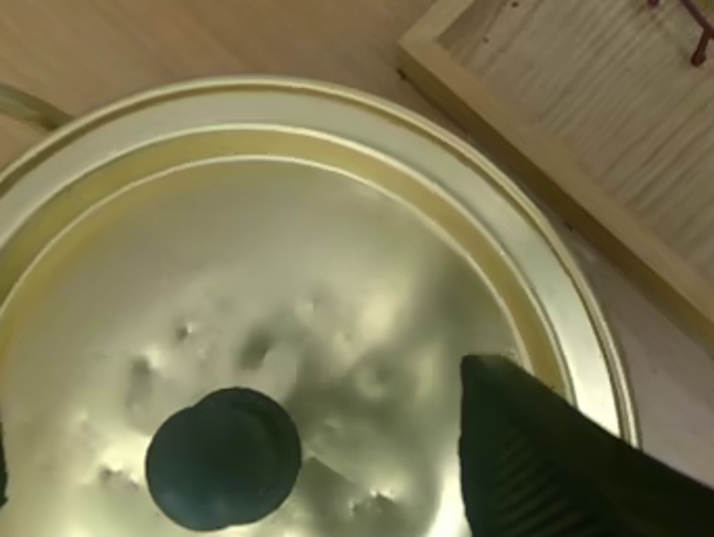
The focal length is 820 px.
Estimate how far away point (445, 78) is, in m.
0.268
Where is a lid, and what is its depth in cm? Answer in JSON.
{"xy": [266, 266], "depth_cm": 21.0}
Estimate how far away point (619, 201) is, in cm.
26.4
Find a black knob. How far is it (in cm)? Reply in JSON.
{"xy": [224, 458], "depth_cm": 17.2}
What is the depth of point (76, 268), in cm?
21.5
